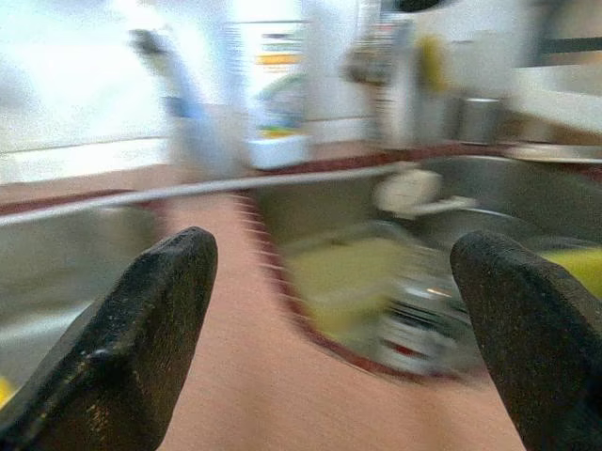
Q1. dist the surface at (355,61) to the surface at (136,290)?
A: 27.9 cm
B: 50.6 cm
C: 8.5 cm
D: 15.4 cm
A1. B

Q2. Tell me how far into the scene the surface at (355,61) sits, measured from the camera.
A: 16.6 cm
B: 50.5 cm
C: 29.0 cm
D: 9.5 cm
A2. B

Q3. What's the distance from my viewpoint to the surface at (136,290)?
A: 3.4 cm
B: 12.7 cm
C: 6.6 cm
D: 1.8 cm
A3. C

Q4. How far is the surface at (281,394) to the surface at (229,70)?
A: 63.1 cm
B: 35.6 cm
C: 11.3 cm
D: 20.1 cm
A4. B

